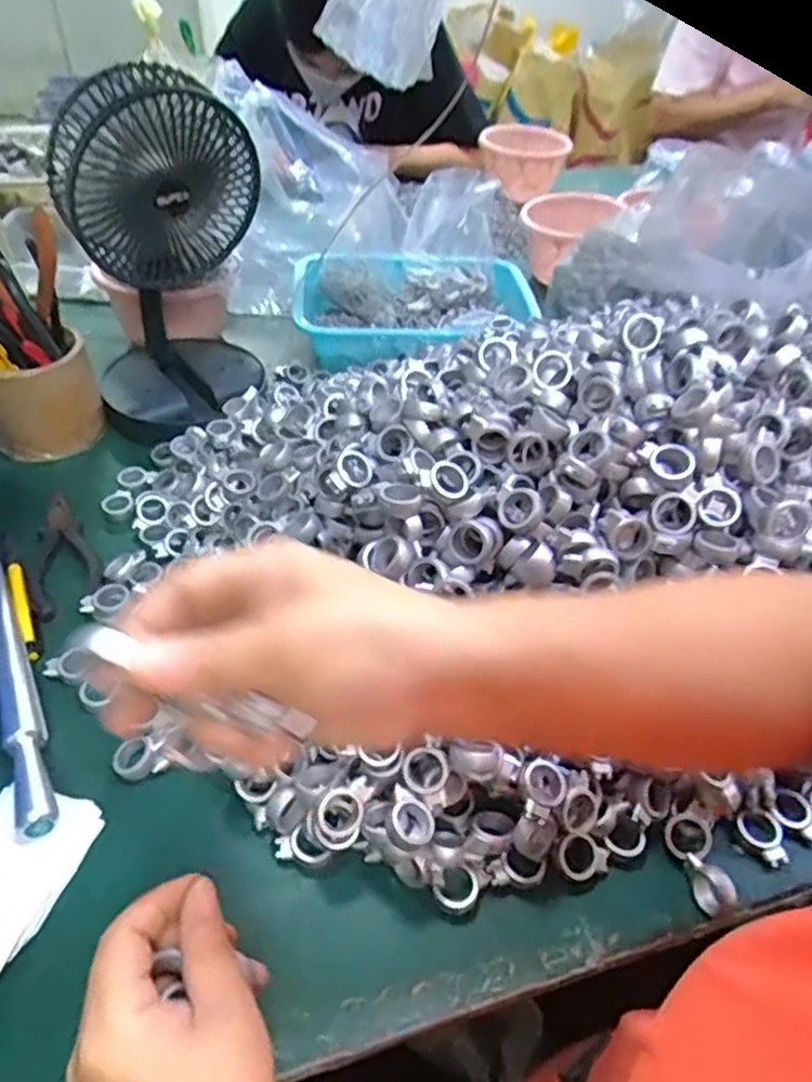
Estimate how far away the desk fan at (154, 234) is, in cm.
63.9
